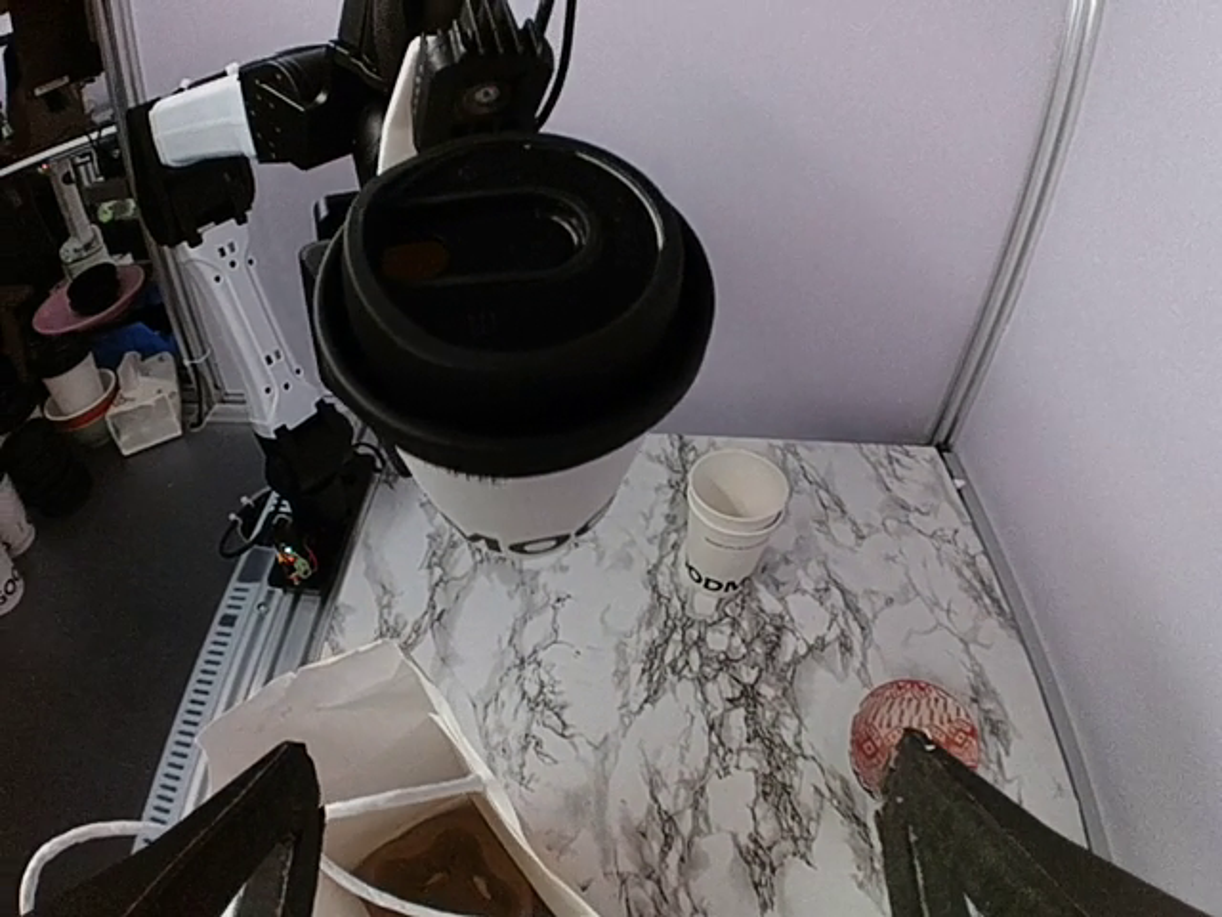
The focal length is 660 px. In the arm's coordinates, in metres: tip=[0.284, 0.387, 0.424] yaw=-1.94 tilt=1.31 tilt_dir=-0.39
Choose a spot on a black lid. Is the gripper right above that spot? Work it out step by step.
Black lid: at (516, 291)
Going straight down, the gripper lands: below the image
Gap right in the image ~ -0.018 m
Gap up in the image ~ 0.076 m
Image right, in the arm's axes = (cos(yaw), sin(yaw)) = (cos(-1.94), sin(-1.94)) = (-0.361, -0.933)
Image up, in the arm's axes = (-sin(yaw), cos(yaw)) = (0.933, -0.361)
Move = gap right * image right + gap up * image up = -0.018 * (-0.361, -0.933) + 0.076 * (0.933, -0.361) = (0.077, -0.011) m
Target = tip + move = (0.284, 0.387) + (0.077, -0.011) = (0.361, 0.376) m
Distance to move = sqrt(0.077**2 + (-0.011)**2) = 0.078 m
Lined up (within 0.02 m)? 0.078 >= 0.02, so no
